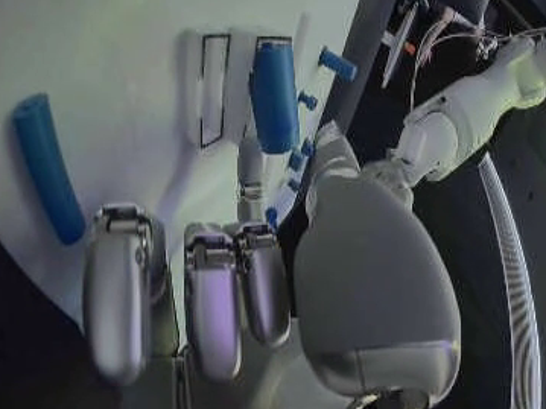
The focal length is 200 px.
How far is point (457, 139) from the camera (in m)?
0.281
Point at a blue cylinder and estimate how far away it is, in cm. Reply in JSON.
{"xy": [274, 95], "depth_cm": 12.5}
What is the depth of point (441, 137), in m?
0.278
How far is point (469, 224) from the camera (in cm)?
134.8
